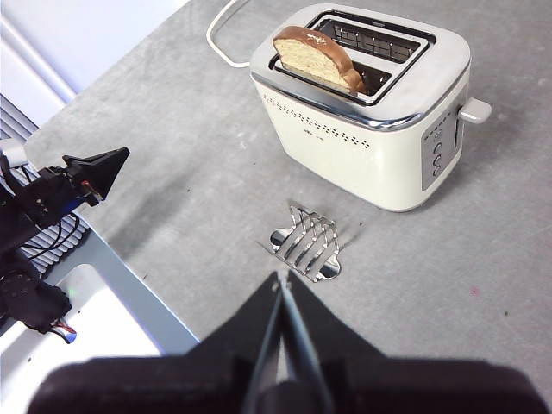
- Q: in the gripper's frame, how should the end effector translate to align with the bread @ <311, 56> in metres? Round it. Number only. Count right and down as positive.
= (+0.03, -0.07)
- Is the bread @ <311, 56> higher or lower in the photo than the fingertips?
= higher
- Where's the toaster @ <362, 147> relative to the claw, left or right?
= right
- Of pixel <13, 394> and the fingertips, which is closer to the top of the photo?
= the fingertips
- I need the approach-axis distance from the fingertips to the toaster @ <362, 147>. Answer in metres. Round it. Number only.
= 0.31
